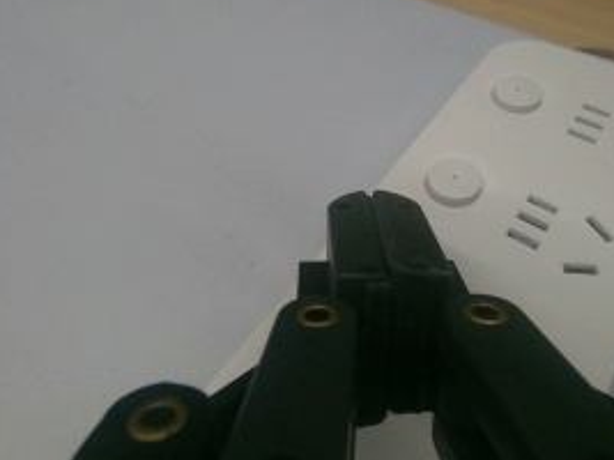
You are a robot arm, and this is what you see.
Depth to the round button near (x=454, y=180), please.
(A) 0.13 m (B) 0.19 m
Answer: (A)
